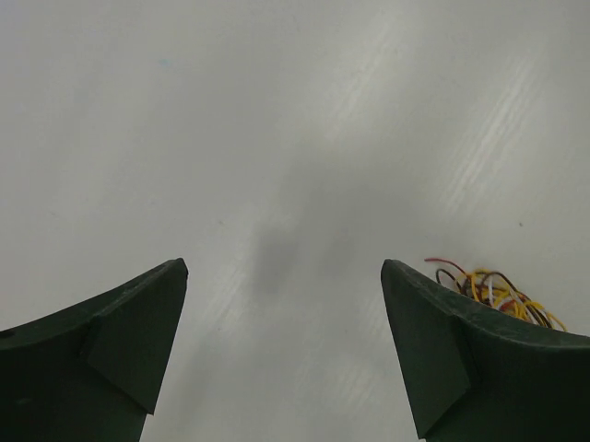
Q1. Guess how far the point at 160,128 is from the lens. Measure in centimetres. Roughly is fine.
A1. 26 centimetres

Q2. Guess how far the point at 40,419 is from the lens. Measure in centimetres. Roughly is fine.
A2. 7 centimetres

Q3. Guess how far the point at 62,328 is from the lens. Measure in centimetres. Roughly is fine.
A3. 8 centimetres

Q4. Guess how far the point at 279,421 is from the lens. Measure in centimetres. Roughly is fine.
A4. 26 centimetres

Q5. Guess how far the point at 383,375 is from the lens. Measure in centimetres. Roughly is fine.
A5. 25 centimetres

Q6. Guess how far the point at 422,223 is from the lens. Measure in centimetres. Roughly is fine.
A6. 25 centimetres

